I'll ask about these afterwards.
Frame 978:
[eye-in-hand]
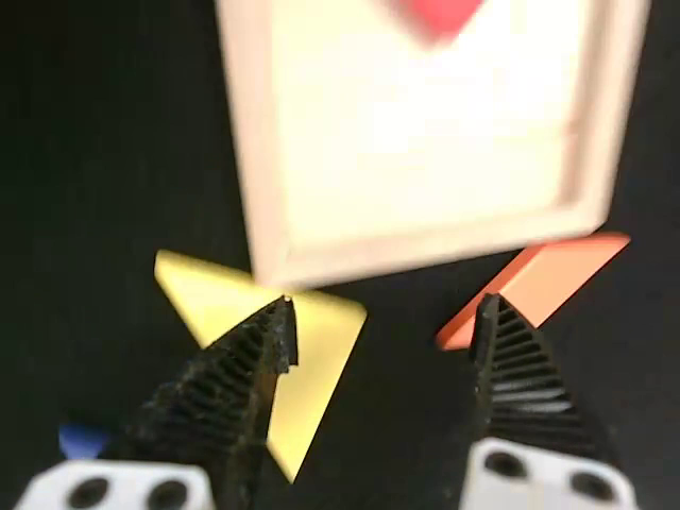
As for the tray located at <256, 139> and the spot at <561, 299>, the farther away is the spot at <561, 299>.
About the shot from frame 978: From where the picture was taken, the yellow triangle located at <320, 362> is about 6.7 inches away.
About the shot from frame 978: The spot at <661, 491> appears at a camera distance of 10.8 inches.
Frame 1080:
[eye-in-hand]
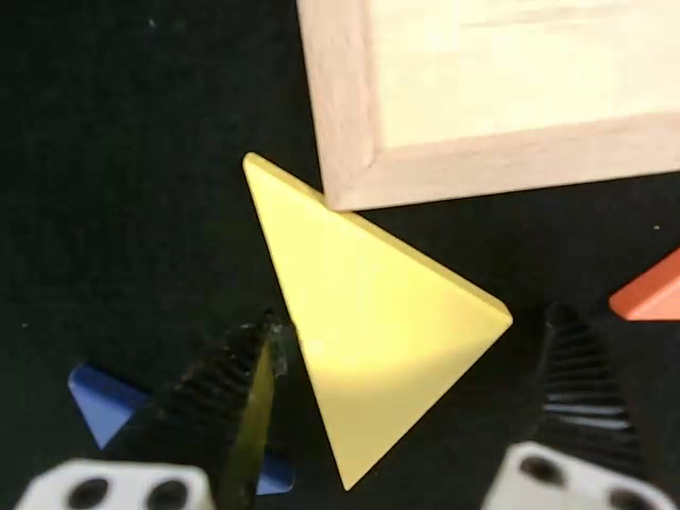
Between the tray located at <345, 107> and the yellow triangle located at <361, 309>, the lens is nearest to the tray.
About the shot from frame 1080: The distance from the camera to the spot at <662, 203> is 4.1 inches.
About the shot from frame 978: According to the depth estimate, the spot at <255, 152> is 5.5 inches from the camera.
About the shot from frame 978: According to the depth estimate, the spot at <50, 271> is 5.4 inches from the camera.
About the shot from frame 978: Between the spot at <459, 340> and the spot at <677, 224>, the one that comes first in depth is the spot at <459, 340>.
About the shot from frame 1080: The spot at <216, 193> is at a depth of 4.0 inches.
